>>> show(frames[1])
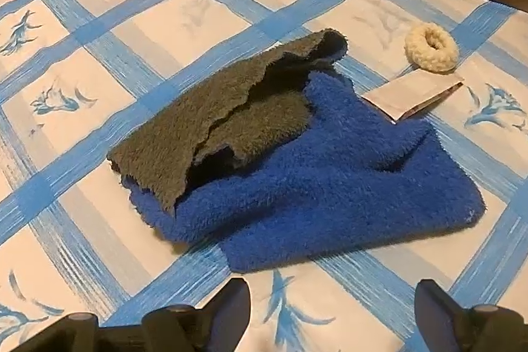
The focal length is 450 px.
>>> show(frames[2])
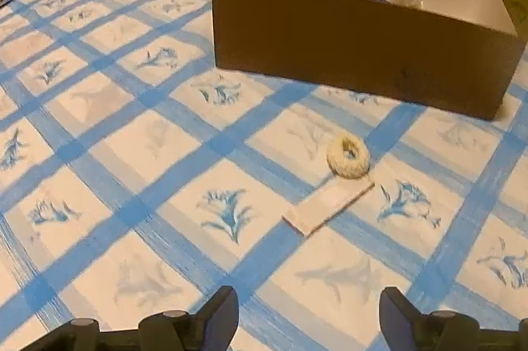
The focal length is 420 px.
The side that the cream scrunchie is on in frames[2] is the right.
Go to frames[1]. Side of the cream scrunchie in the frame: right.
